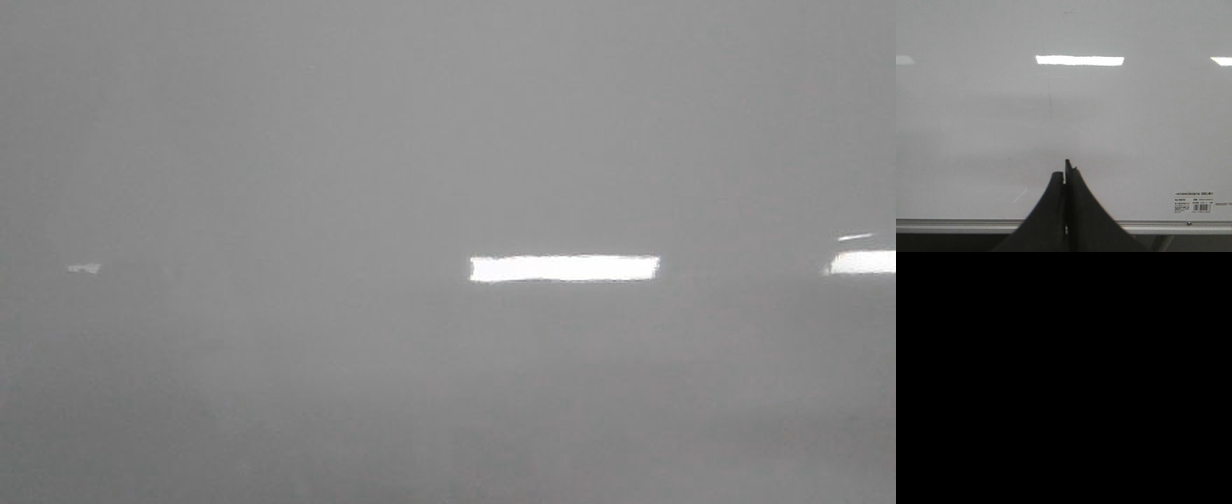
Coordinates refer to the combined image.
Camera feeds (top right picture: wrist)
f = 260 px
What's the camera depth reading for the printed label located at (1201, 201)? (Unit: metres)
~0.335 m

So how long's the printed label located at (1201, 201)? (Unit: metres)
~0.051 m

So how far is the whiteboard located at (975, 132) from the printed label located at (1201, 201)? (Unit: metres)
~0.298 m

